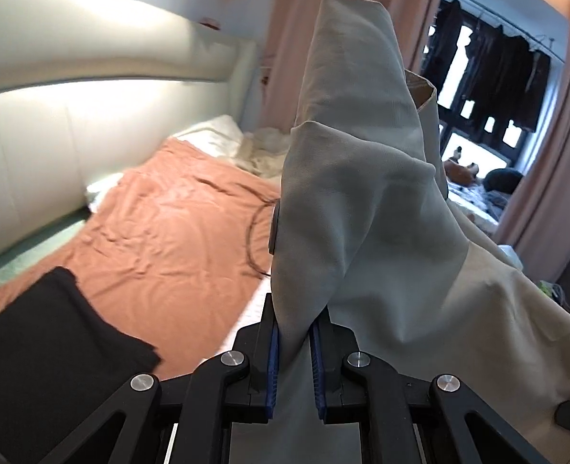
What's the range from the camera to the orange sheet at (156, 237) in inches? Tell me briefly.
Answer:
Roughly 29.0 inches from the viewpoint.
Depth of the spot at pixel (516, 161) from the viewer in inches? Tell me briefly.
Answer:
79.8 inches from the camera.
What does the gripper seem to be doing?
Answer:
Handling a piece of grey fabric, perhaps folding laundry
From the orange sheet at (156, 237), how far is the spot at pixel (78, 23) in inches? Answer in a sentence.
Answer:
I get 25.0 inches.
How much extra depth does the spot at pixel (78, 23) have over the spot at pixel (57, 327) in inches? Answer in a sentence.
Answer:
The gap is 3.5 inches.
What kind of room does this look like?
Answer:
A bedroom
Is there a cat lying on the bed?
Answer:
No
